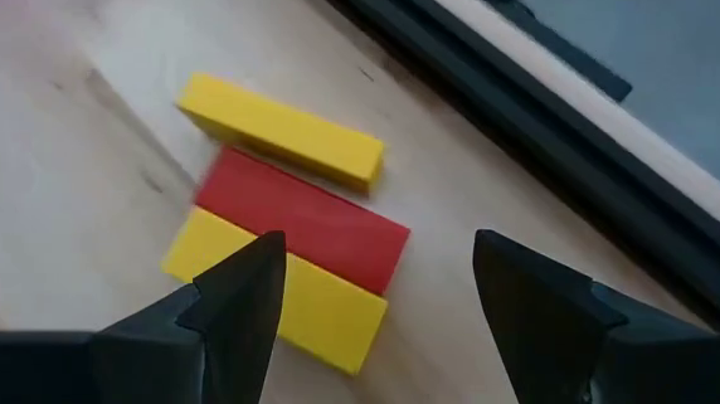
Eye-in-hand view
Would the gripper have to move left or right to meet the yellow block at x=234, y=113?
Left.
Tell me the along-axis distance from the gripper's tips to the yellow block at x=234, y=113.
~46mm.
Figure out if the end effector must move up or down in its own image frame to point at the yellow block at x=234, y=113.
Up.
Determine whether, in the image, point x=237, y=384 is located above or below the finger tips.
Below.
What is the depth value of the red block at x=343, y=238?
~139mm.
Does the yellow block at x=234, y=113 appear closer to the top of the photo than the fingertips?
Yes.
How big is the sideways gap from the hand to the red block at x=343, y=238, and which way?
9mm to the left.
